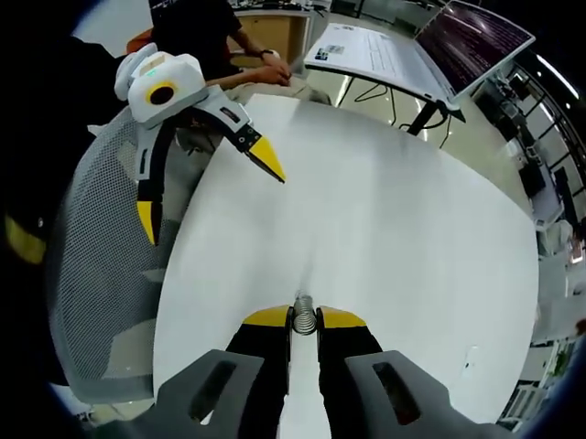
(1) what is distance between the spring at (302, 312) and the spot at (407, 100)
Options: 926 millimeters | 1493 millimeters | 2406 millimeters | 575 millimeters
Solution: 2406 millimeters
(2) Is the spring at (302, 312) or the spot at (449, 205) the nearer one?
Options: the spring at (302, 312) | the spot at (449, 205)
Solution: the spring at (302, 312)
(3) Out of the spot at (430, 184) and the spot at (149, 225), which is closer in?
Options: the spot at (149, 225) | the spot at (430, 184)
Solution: the spot at (149, 225)
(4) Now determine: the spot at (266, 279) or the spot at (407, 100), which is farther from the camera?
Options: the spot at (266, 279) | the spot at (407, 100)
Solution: the spot at (407, 100)
